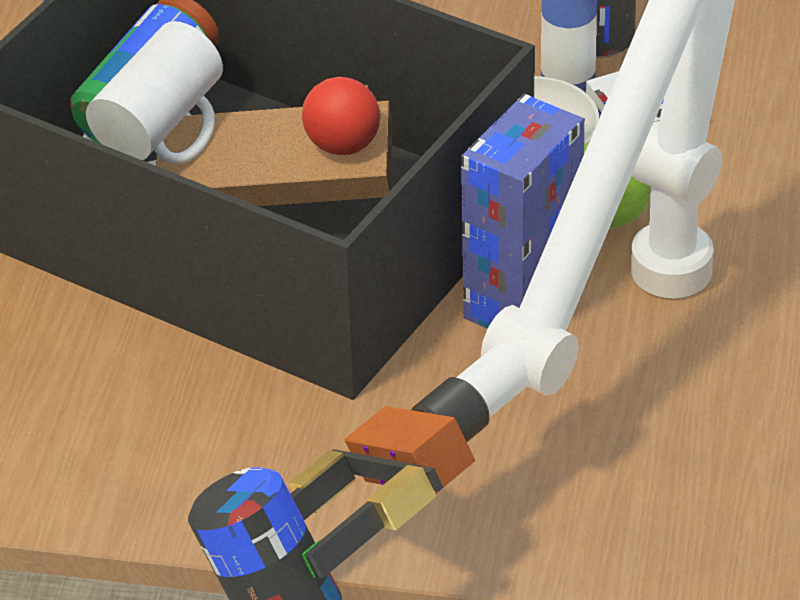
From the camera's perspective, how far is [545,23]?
3.09m

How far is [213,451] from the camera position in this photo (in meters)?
2.80

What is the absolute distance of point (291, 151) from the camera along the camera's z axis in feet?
9.66

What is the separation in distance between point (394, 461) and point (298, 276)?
0.782 feet

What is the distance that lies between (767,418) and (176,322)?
508 mm

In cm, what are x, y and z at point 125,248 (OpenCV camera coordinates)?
(-23.2, -4.3, 288.7)

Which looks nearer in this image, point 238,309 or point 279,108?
point 238,309

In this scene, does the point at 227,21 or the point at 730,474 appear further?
the point at 227,21

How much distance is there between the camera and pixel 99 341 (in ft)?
9.53

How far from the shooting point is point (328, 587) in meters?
2.56

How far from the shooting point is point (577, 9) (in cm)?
306.4

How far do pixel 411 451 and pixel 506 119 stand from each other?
0.36 m

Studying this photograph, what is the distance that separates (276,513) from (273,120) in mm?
551

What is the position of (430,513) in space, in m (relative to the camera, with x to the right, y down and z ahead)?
(0.024, 0.171, 2.747)

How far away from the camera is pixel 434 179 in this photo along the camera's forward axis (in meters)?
2.83

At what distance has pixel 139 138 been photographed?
2887mm
